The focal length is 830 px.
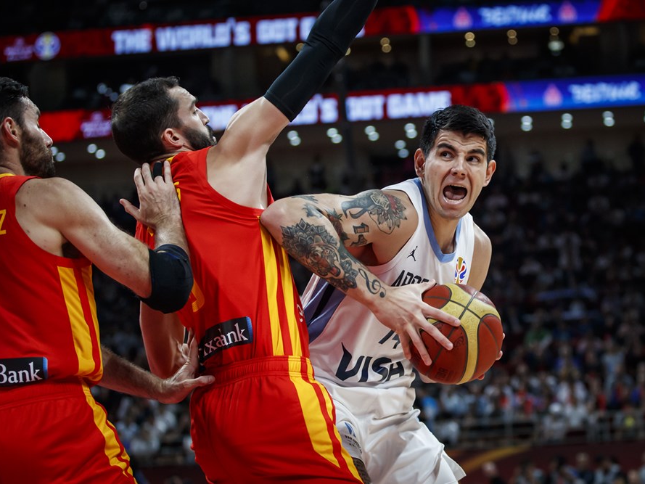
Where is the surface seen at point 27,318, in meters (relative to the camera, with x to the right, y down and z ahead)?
(-1.07, 0.27, 2.98)

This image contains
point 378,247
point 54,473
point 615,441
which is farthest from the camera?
point 615,441

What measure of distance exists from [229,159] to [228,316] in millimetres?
618

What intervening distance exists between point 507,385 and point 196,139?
10831 millimetres

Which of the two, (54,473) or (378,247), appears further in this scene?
(378,247)

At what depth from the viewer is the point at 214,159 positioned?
10.7 ft

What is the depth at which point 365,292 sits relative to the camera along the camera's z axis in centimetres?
327

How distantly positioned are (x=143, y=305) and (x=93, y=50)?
71.5 ft

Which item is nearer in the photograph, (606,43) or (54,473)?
(54,473)

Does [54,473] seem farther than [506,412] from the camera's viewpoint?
No

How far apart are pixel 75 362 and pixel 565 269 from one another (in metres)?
16.7

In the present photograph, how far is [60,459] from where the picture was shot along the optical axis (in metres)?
2.90

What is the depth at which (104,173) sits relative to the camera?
86.6 ft

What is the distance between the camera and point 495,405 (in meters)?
13.0

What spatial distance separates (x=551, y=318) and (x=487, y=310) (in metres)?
13.6

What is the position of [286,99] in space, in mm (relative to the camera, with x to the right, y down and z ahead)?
(-140, -549, 3190)

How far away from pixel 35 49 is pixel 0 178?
22.8m

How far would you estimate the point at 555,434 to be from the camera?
40.3ft

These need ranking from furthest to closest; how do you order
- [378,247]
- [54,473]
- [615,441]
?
[615,441] → [378,247] → [54,473]

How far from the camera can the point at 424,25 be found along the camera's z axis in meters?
23.0

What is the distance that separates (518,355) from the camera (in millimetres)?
14977

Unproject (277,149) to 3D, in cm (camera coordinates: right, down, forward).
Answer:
(-139, -287, 2557)

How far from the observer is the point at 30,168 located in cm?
329
